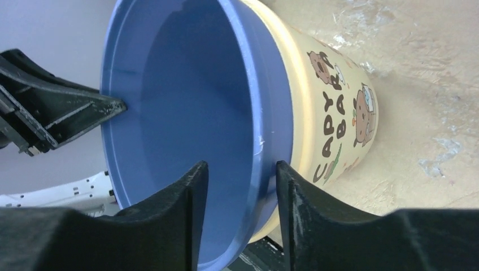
The gripper's remaining advance to be level with the bucket at column 223, row 79 is 158 millimeters.
With respect to the gripper tips, the lateral displacement of the bucket at column 223, row 79 is 22 millimeters to the left.
